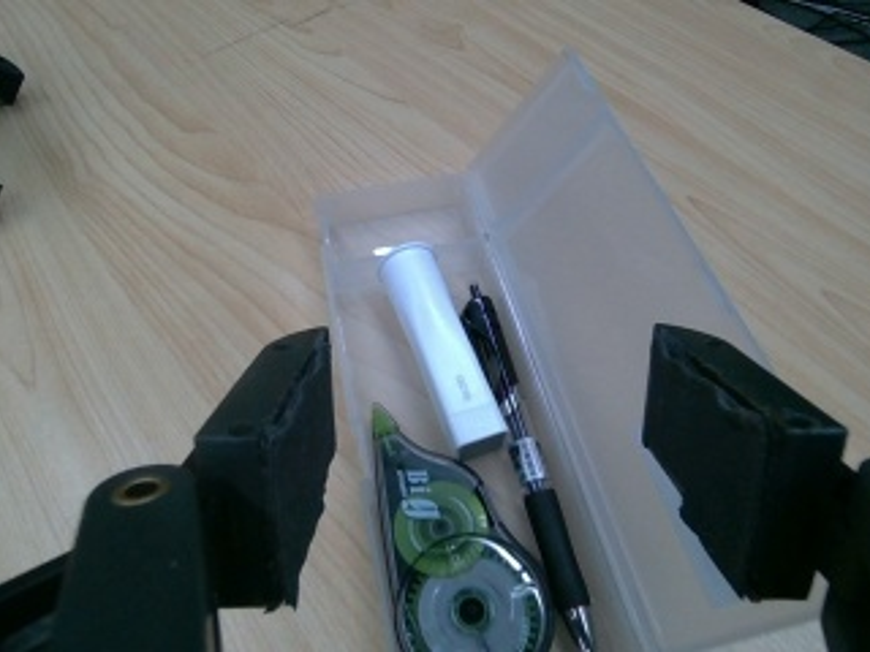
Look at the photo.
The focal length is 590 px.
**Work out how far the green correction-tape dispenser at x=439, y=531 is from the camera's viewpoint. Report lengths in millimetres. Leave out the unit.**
190

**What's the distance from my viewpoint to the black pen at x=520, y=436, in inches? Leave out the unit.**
8.6

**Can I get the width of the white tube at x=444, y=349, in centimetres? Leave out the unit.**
2.1

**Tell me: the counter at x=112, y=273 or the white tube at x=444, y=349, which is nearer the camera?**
white tube

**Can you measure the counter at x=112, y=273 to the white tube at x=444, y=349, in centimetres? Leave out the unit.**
16.2

